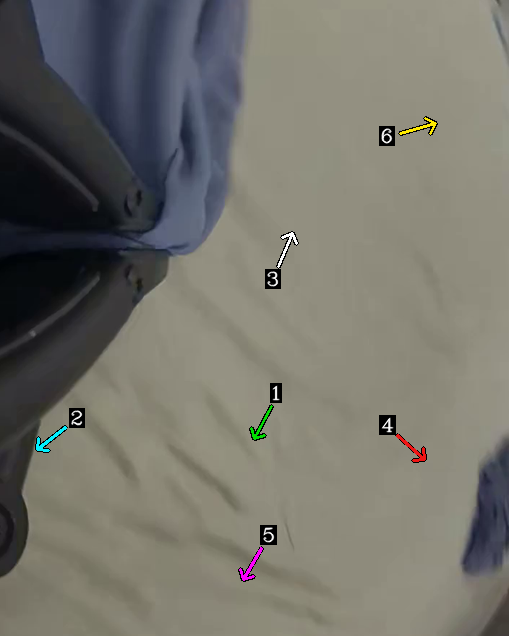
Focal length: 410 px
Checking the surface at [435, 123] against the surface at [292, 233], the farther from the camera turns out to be the surface at [435, 123].
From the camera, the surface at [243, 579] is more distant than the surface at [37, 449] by 0.12m.
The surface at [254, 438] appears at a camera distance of 0.36m.
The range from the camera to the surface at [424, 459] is 0.55m.
